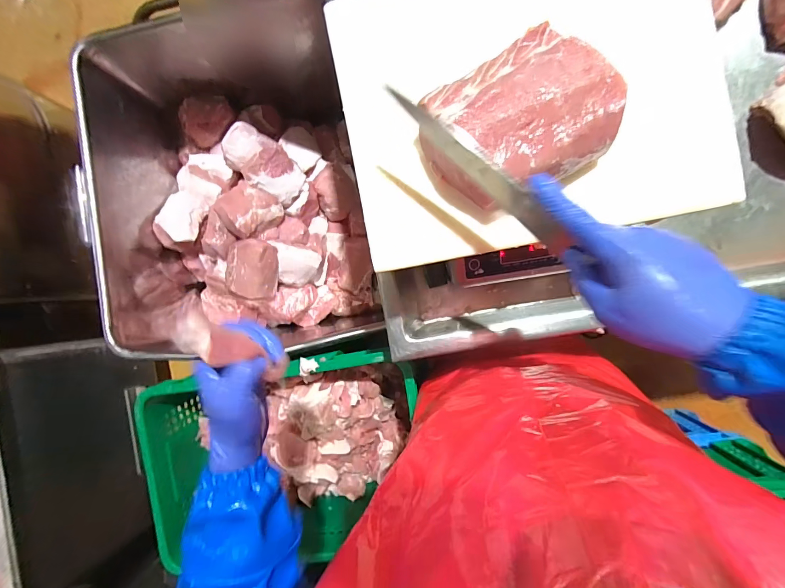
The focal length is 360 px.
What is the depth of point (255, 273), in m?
0.890
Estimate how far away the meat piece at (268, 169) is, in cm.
96.0
